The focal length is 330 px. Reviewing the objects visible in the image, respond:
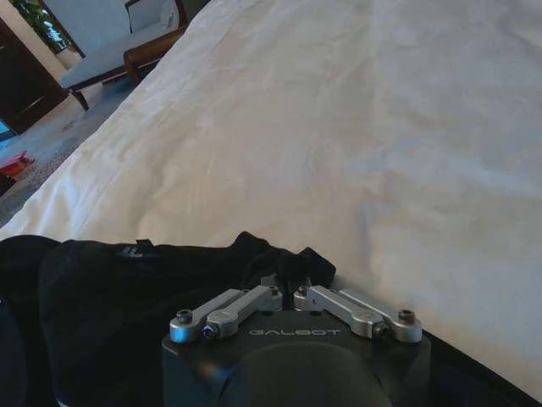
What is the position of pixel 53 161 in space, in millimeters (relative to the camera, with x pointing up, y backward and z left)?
(365, -2777, 1793)

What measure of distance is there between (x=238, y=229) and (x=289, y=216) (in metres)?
0.056

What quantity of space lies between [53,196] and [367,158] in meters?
0.569

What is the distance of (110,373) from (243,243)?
13.5cm

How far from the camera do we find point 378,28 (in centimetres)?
52.7

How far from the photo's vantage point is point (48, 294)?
0.900 ft

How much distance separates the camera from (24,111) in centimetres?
404.2

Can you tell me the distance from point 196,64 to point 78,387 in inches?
28.68

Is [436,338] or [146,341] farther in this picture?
[146,341]

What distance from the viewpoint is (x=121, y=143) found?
0.638m

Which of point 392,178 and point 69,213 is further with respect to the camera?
point 69,213

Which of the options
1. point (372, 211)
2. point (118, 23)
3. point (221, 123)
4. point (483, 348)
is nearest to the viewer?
point (483, 348)

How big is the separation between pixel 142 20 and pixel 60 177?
3275 millimetres

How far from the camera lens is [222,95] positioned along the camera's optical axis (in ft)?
1.992

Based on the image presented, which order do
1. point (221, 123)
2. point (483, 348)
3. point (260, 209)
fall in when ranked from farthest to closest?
point (221, 123)
point (260, 209)
point (483, 348)

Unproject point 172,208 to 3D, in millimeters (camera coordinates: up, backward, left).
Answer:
(-4, -420, 119)

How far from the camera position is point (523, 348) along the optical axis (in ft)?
0.623

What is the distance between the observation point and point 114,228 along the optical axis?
44.2 cm

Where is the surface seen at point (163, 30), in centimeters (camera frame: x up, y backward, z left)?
(149.2, -282.8, 88.6)

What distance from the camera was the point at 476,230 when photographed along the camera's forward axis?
251 millimetres

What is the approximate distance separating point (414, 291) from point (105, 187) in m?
0.480

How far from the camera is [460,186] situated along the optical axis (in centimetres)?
28.3

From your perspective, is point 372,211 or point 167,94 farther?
point 167,94
